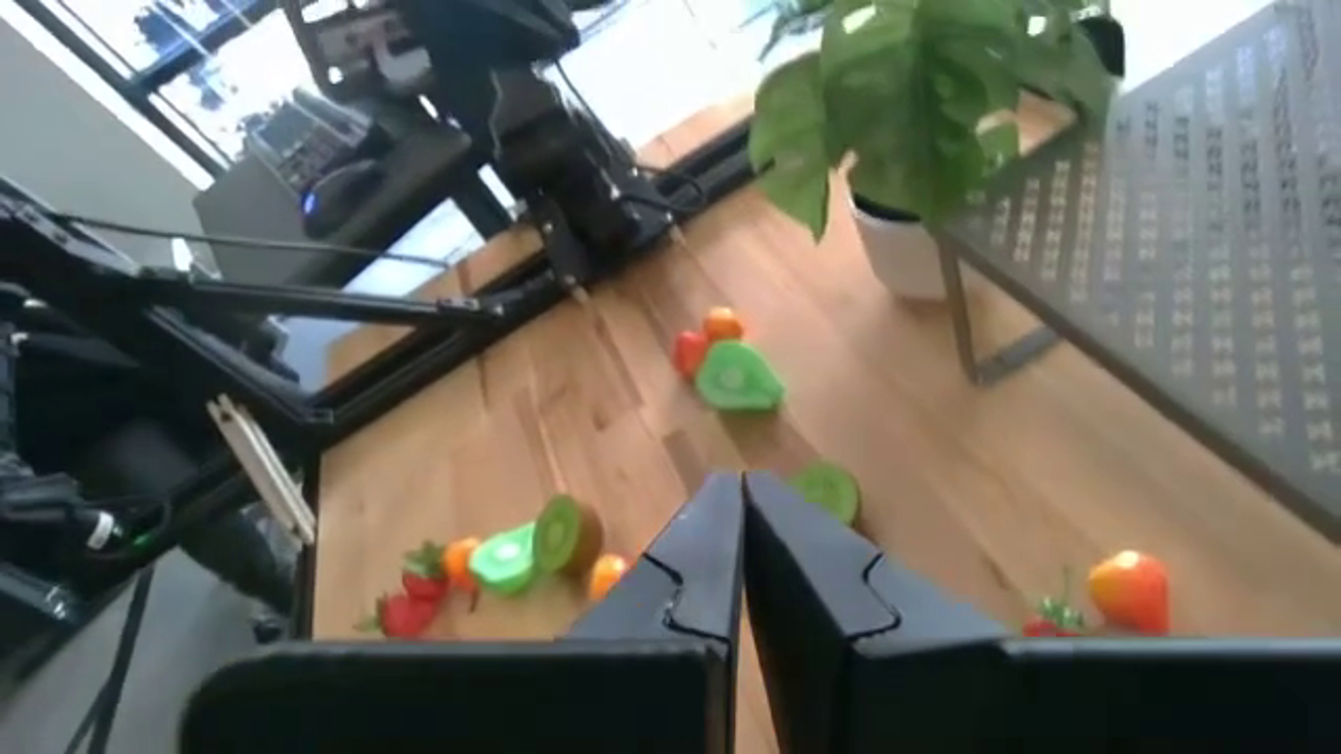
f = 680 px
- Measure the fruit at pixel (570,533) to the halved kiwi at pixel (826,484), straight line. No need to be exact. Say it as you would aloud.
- seventeen centimetres
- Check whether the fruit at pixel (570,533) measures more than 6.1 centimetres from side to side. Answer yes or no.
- no
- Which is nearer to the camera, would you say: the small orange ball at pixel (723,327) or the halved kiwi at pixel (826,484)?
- the halved kiwi
